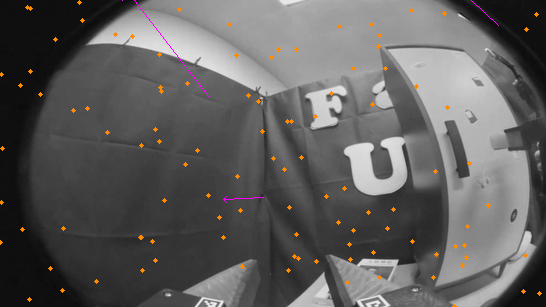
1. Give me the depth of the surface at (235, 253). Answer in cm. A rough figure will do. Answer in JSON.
{"estimate_cm": 85}
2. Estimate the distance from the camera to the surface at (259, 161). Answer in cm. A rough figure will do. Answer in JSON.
{"estimate_cm": 130}
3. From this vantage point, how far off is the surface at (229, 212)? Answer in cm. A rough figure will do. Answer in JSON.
{"estimate_cm": 95}
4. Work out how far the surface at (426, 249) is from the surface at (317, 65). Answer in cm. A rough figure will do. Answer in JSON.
{"estimate_cm": 316}
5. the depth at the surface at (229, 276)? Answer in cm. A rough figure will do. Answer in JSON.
{"estimate_cm": 10}
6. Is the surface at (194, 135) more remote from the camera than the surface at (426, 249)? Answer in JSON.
{"estimate": true}
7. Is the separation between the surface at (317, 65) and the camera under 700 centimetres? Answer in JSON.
{"estimate": true}
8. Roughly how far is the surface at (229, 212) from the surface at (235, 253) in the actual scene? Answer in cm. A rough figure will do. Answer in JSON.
{"estimate_cm": 28}
